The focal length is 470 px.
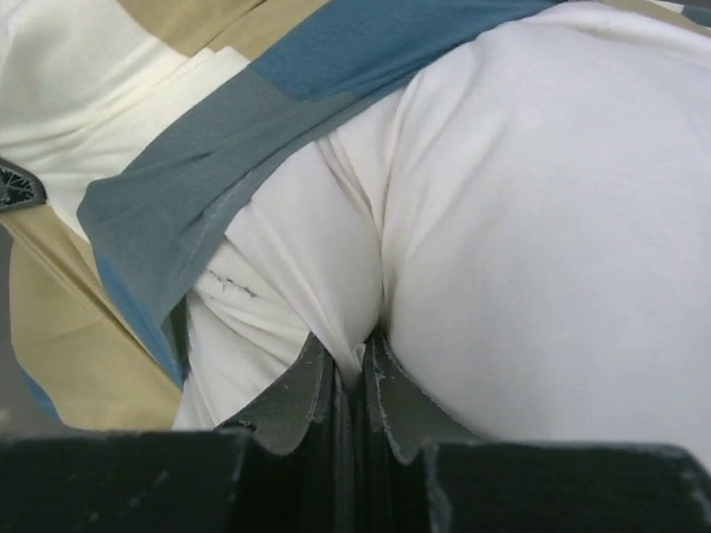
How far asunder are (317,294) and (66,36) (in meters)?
0.151

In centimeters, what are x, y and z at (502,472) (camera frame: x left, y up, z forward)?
(-1.0, -1.4, 3.2)

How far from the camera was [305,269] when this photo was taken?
14.1 centimetres

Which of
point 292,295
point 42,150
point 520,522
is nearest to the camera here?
point 520,522

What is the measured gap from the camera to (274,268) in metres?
0.143

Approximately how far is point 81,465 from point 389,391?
0.221 ft

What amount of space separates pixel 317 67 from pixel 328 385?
11.7 centimetres

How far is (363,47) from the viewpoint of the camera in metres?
0.165

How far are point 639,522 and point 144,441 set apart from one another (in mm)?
34

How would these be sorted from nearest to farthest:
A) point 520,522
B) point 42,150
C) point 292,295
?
point 520,522 → point 292,295 → point 42,150

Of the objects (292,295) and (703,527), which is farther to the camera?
(292,295)

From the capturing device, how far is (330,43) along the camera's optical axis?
166 mm

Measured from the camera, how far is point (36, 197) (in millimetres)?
203

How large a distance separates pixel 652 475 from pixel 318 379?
0.075 metres

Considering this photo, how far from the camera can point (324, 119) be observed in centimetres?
16.3

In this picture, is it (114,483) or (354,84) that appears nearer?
(114,483)

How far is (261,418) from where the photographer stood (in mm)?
81

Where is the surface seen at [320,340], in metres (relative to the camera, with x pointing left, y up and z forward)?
(0.010, -0.021, 0.134)

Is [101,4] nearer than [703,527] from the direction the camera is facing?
No

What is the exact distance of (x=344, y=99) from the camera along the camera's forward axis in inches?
6.45

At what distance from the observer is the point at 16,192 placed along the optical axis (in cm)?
20.2

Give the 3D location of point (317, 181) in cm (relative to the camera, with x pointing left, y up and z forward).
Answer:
(1.2, 2.8, 15.4)
